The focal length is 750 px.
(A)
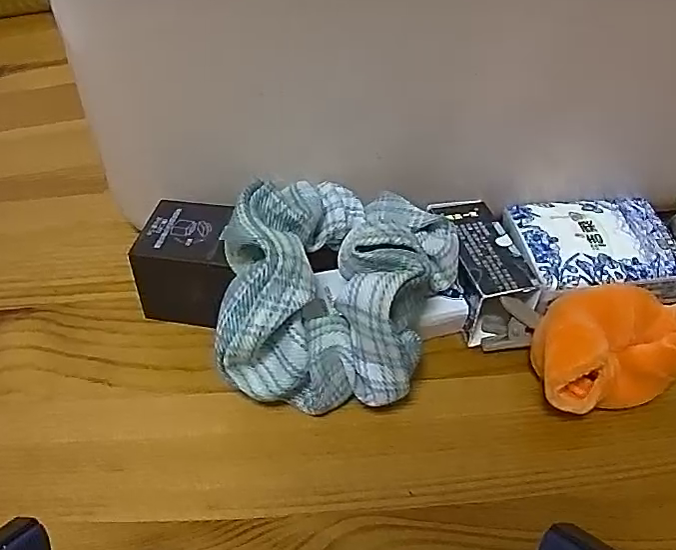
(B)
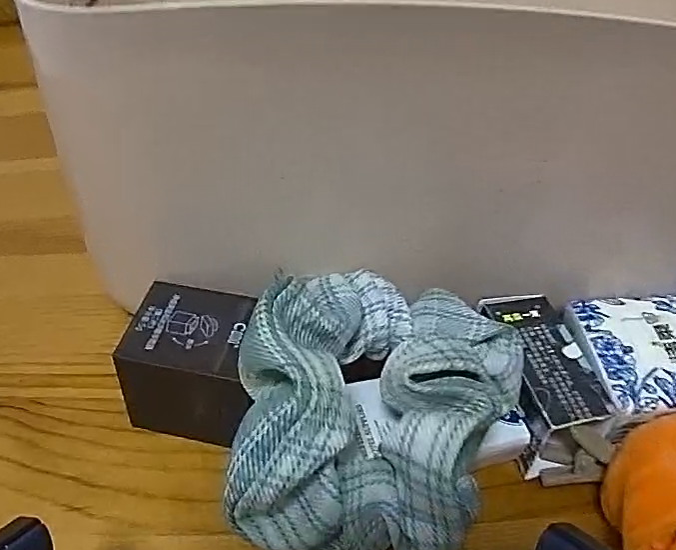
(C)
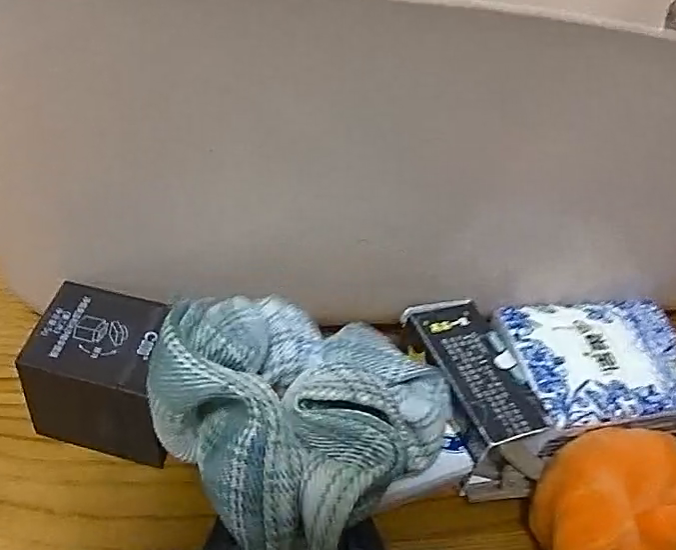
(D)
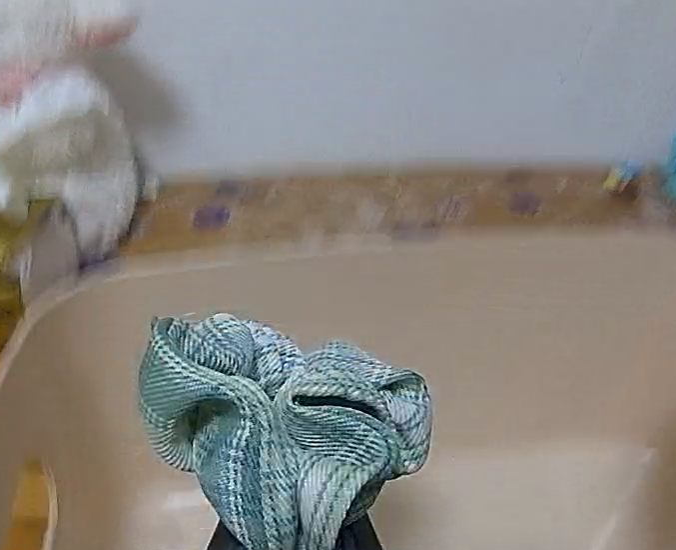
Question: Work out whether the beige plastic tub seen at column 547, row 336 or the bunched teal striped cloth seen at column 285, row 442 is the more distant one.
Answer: beige plastic tub

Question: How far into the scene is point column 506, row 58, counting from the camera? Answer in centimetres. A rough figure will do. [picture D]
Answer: 62

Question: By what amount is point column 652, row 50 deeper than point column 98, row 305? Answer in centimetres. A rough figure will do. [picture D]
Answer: 36

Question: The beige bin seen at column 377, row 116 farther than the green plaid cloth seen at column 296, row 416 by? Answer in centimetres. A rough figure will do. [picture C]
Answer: 3

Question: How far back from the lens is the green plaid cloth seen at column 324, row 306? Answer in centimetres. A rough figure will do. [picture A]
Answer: 23

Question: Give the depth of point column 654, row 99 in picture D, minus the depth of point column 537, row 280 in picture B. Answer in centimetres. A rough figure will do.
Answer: 42

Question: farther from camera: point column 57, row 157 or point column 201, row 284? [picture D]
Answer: point column 57, row 157

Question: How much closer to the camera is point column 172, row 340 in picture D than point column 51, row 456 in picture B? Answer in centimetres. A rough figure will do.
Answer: 6

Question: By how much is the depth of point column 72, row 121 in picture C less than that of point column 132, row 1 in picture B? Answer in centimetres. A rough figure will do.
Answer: 16

